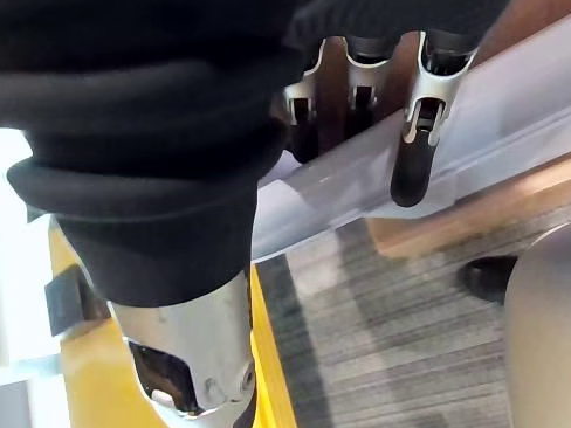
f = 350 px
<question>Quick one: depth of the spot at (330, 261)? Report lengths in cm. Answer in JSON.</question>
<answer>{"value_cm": 67.7}</answer>
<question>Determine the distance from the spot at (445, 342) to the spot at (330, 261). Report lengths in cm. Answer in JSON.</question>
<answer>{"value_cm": 24.0}</answer>
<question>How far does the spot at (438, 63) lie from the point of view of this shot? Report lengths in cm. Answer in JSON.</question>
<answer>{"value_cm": 9.4}</answer>
